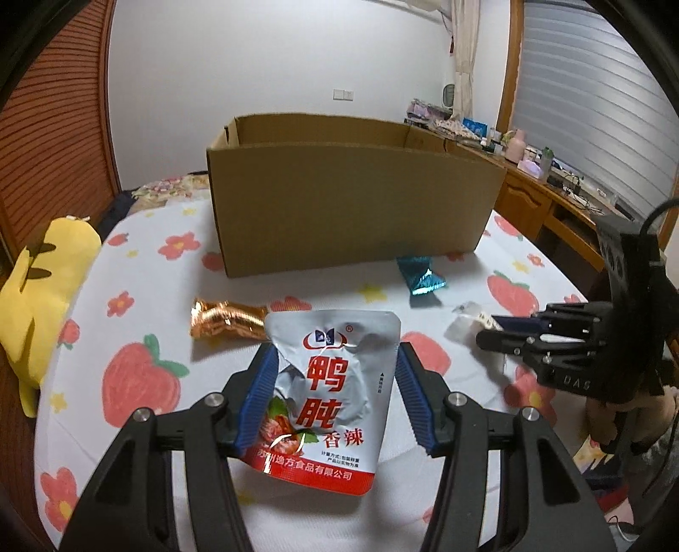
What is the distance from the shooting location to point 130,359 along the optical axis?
150mm

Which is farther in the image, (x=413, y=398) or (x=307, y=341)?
(x=307, y=341)

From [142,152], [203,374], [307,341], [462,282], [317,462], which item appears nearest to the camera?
[317,462]

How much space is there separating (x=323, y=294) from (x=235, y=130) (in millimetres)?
269

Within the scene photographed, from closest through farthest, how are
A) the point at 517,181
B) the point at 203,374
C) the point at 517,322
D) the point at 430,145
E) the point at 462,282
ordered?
the point at 203,374
the point at 517,322
the point at 462,282
the point at 430,145
the point at 517,181

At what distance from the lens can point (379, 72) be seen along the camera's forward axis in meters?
1.632

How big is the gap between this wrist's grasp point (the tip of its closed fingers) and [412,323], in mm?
105

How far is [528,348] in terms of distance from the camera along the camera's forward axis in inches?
5.69

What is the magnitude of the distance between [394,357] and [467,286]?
18.9 cm

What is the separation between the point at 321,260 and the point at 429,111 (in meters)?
2.153

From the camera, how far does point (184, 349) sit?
169 mm

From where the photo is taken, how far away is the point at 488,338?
0.181m

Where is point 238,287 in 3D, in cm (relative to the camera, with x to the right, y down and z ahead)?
(-9.0, 0.5, 22.6)

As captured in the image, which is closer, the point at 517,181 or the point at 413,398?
the point at 413,398

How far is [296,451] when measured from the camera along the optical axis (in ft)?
0.274

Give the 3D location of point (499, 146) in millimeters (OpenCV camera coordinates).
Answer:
(1161, -965, 1422)

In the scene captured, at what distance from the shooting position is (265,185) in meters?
0.182

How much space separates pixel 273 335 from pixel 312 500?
97 millimetres

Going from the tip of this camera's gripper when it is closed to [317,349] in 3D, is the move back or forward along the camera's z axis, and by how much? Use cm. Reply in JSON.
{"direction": "back", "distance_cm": 1.9}

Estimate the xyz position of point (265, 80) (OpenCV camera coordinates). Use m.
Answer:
(-0.530, -1.483, 1.452)

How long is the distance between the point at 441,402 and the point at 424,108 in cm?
232.0

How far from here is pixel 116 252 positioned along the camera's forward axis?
0.243 metres

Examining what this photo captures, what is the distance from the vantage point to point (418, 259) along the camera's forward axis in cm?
28.1

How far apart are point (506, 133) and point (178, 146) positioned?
2.401 meters

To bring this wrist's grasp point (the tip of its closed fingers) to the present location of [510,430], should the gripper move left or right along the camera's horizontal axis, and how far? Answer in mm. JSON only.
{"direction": "right", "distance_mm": 55}

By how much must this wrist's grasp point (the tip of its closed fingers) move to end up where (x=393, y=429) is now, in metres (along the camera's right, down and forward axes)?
(0.036, 0.059, 0.013)

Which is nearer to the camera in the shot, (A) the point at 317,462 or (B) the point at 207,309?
(A) the point at 317,462
